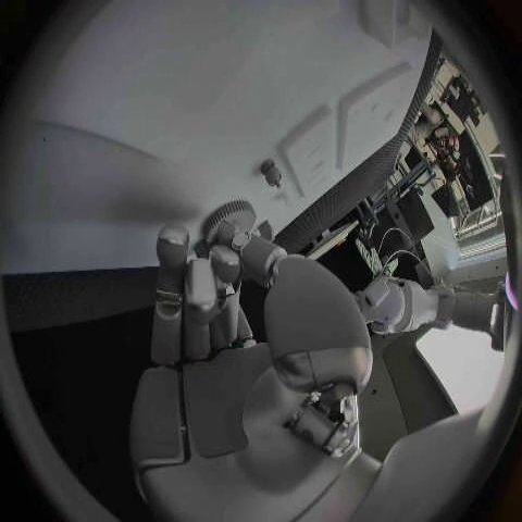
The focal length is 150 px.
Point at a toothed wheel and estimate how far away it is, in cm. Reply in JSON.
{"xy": [239, 214], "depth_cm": 13.9}
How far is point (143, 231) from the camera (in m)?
0.10
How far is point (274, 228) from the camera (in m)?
0.26
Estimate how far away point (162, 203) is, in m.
0.09
